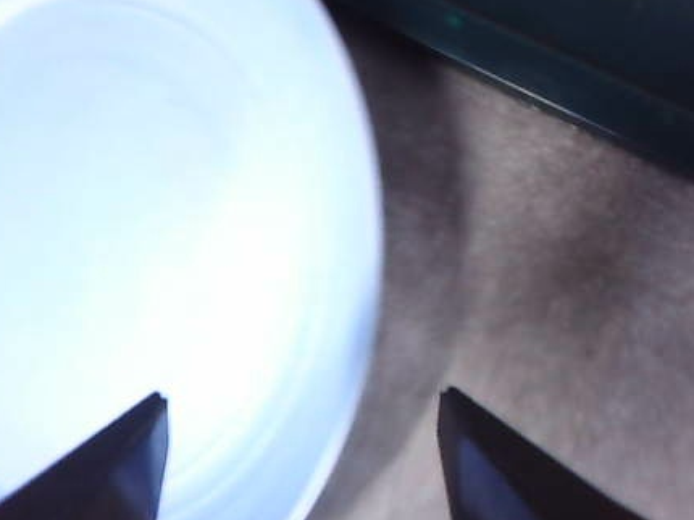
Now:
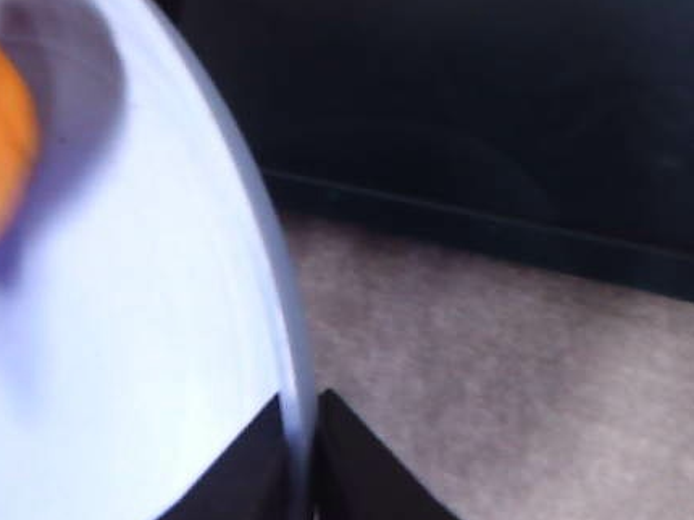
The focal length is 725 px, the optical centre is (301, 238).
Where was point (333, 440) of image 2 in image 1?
on the gripper
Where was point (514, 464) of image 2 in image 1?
[585, 404]
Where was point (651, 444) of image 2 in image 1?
out of view
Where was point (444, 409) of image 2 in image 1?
[515, 321]
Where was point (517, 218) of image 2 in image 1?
out of view
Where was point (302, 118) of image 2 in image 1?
out of view
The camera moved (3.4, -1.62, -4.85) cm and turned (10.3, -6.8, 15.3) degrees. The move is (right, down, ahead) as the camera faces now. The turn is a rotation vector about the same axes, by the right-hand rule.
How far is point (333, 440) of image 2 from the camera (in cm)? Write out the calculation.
In image 1: it moves with the camera, so can't triangulate
Estimated depth ≈ 10.0 cm
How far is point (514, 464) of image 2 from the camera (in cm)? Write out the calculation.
In image 1: (585, 404)
Lens distortion: small
Without the rotation = (585, 404) rotated by (-10.3, 6.8, -15.3) degrees = (764, 457)
Disparity in x = 764 - 514 = 250 px
Pixels from centre = 764 - 301 = 463 px
Depth = (focal length × move right - pixels from centre × move ahead) / disparity = (725 × 3.4 - 463 × (-4.85)) / 250 = (2465 - (-2245.55)) / 250 = 4710.55 / 250 = 18.8 cm
